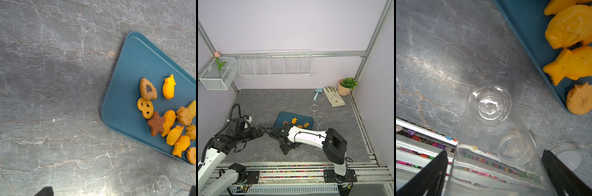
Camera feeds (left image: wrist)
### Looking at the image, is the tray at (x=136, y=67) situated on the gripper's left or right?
To grasp the tray at (x=136, y=67), the jaws have to slide right.

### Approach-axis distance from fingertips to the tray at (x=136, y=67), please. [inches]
The fingertips would draw even with the tray at (x=136, y=67) after a forward move of 10.3 in.

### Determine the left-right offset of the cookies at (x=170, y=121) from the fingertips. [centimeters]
The left/right gap between the gripper fingers and the cookies at (x=170, y=121) measures 12.4 cm to the right.

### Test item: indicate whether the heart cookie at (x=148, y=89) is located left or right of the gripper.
Relative to my fingers, the heart cookie at (x=148, y=89) is on my right.

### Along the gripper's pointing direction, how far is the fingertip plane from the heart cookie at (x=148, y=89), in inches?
Along the tool axis, the heart cookie at (x=148, y=89) sits beyond the tool tip by 9.3 in.

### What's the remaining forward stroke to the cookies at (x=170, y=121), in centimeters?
The remaining forward travel before the fingers are even with the cookies at (x=170, y=121) is 22.0 cm.

